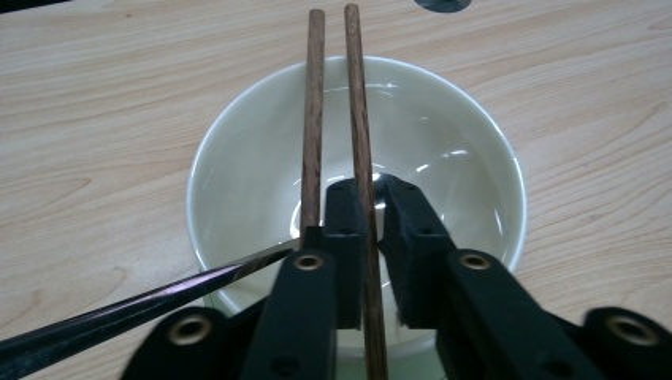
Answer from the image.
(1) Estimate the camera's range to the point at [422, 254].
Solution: Roughly 75 mm
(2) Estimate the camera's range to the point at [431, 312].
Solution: Roughly 77 mm
